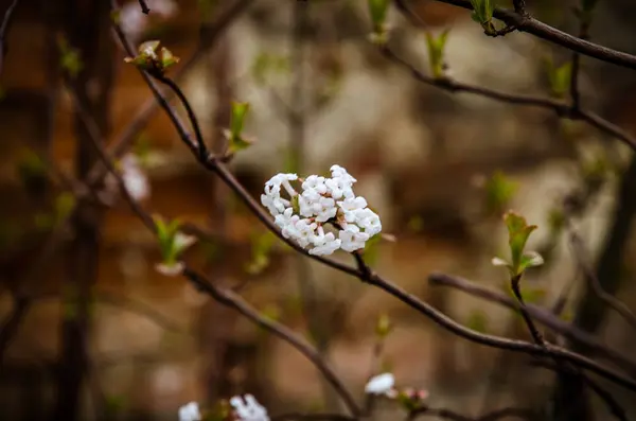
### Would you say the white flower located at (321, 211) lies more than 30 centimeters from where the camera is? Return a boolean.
True

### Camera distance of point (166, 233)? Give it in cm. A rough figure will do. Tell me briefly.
Point (166, 233) sits about 59 centimeters away.

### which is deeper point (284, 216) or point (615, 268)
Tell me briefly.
The more distant is point (615, 268).

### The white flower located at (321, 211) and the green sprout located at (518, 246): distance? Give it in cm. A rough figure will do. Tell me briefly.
About 10 centimeters.

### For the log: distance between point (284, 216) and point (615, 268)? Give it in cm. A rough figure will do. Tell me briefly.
Straight line: 33 centimeters.

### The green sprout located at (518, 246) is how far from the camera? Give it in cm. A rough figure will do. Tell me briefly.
About 49 centimeters from the camera.

